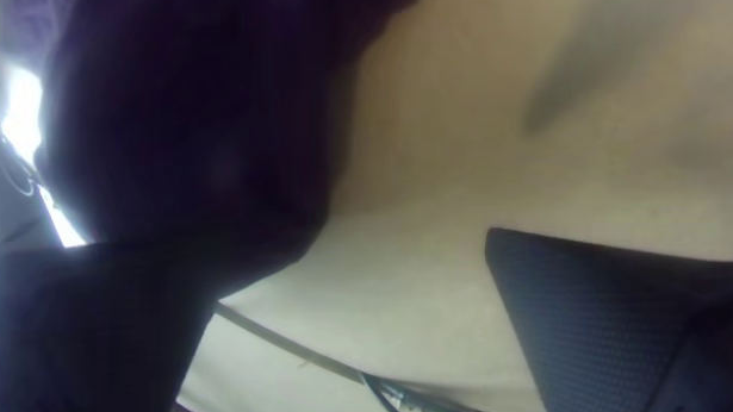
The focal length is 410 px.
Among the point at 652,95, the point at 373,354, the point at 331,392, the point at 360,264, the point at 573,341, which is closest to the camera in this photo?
the point at 573,341

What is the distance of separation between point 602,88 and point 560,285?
0.064 metres

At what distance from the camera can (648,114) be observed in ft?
0.319

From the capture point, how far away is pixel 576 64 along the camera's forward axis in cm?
10.0

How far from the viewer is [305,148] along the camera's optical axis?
132 mm

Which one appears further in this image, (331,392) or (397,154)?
(331,392)

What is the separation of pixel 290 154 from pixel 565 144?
0.289 feet

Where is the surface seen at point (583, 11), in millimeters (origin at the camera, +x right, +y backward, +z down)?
(60, -91, -50)

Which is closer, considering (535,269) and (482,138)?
(535,269)

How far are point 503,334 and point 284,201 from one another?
109mm

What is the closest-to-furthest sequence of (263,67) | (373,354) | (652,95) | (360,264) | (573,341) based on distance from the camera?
(573,341) < (652,95) < (263,67) < (360,264) < (373,354)

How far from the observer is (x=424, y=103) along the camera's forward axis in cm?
12.7

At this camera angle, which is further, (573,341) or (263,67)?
(263,67)

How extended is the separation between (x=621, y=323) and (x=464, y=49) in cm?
8.8

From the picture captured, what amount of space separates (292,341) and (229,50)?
184mm

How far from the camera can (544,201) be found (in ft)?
0.418

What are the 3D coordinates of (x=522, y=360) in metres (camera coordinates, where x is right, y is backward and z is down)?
(0.071, -0.173, 0.075)

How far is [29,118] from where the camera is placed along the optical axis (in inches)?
11.80

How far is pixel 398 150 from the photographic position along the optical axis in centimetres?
14.1

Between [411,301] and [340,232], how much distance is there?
0.146 ft

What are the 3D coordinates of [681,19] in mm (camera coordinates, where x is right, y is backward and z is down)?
(87, -79, -46)

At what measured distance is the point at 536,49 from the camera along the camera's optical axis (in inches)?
4.04

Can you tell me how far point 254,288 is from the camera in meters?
0.230
